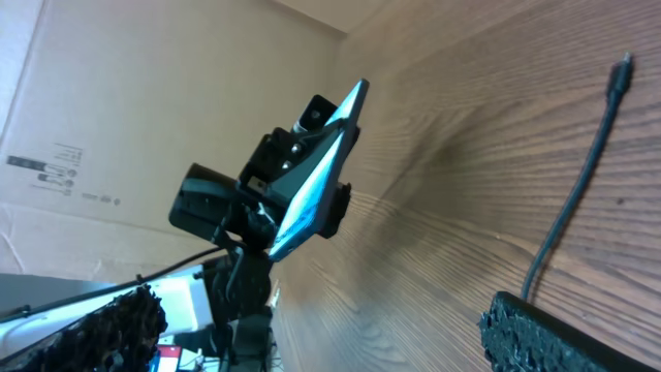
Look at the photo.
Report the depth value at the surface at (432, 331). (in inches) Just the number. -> 13.2
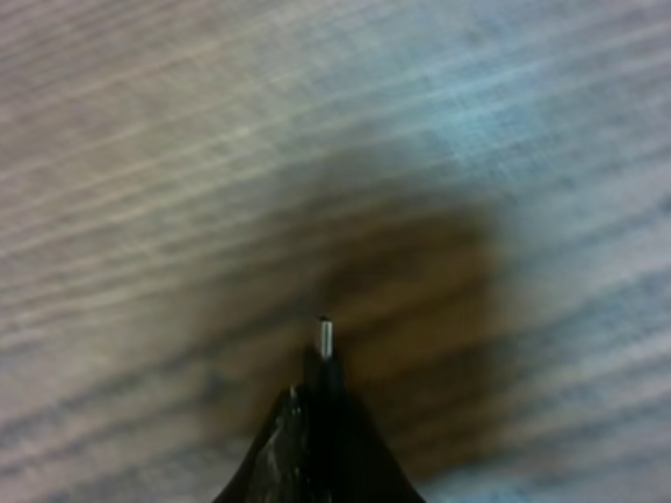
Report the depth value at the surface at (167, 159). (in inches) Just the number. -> 4.1
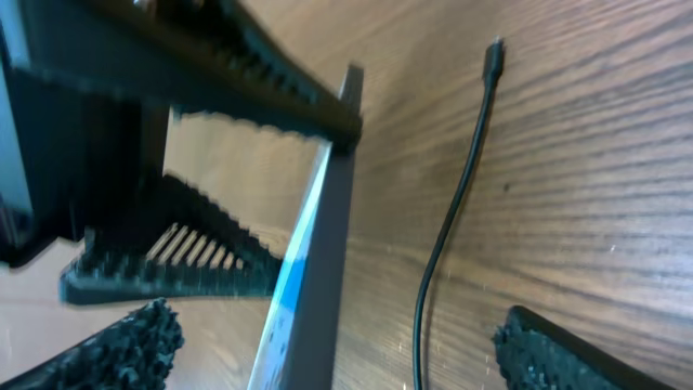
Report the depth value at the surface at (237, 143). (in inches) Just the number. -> 25.0
